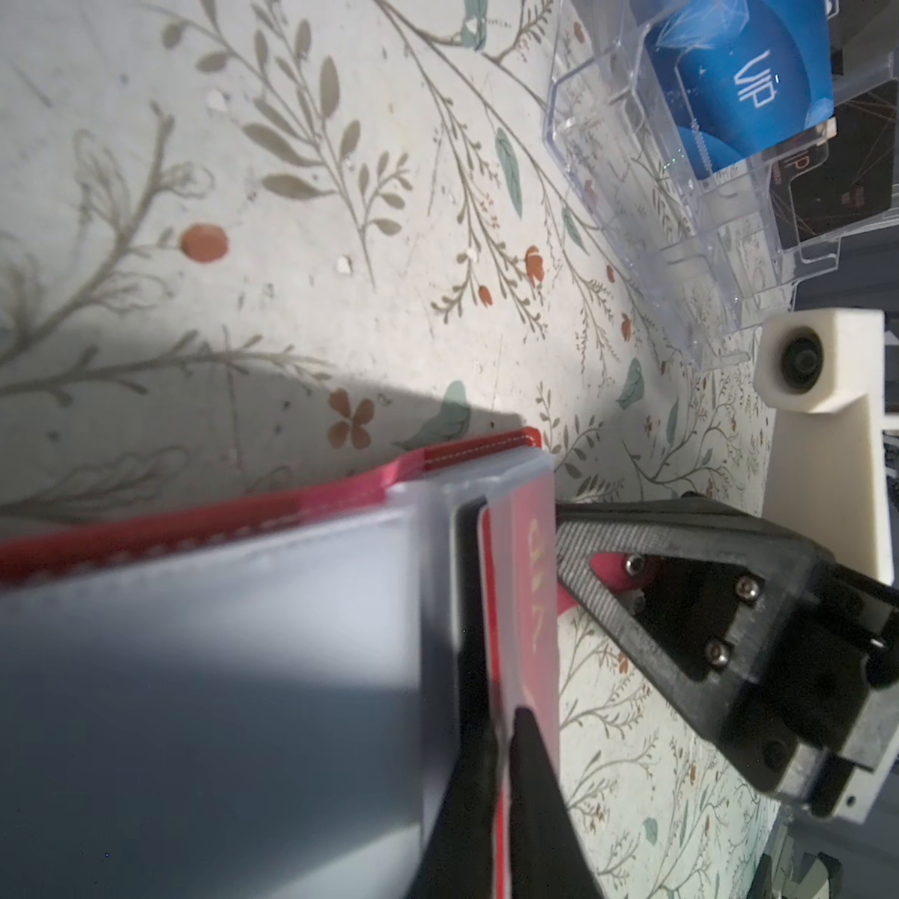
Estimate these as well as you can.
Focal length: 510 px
What left-right and up-down translation of the end effector aligns it with the black card at 841,189, leaving depth alone? 0.175 m to the right; 0.083 m up
How far past the fingertips, in the pointing direction, is the black card at 841,189? About 0.224 m
How far away from the viewer does the blue VIP card at 736,54 sit? About 0.180 m
Gripper-frame vertical error to the blue VIP card at 736,54? 0.125 m up
The blue VIP card at 736,54 right of the gripper? (Y/N) Y
